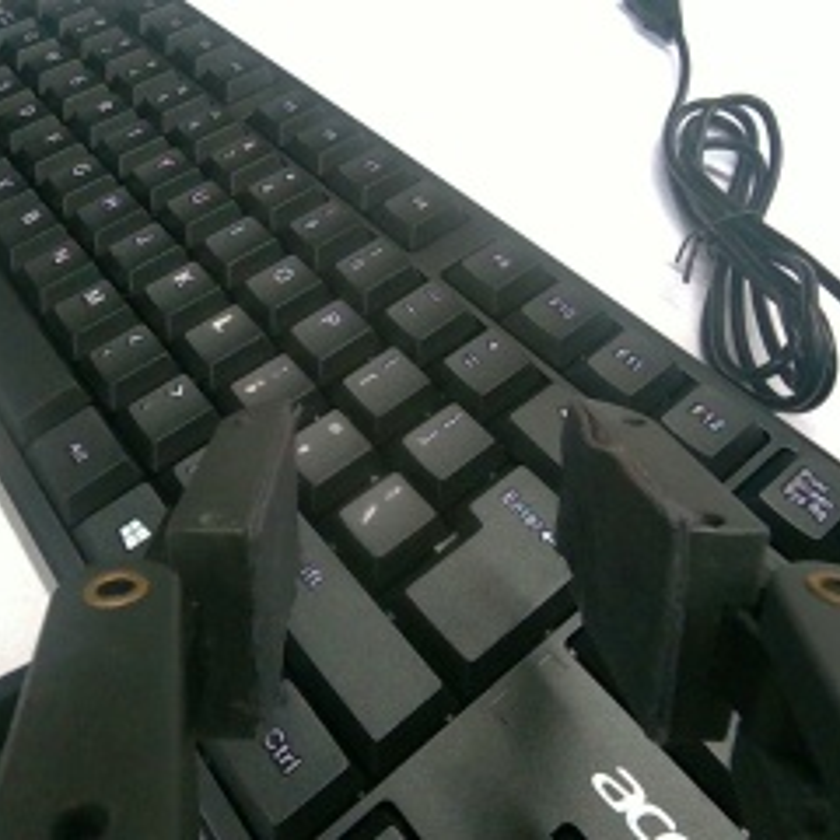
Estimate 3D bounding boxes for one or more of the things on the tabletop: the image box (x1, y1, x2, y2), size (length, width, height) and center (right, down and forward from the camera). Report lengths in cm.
black plastic object: [556, 399, 766, 742]; [4.7, 1.4, 6.4]; [3.0, 2.7, 11.9] cm

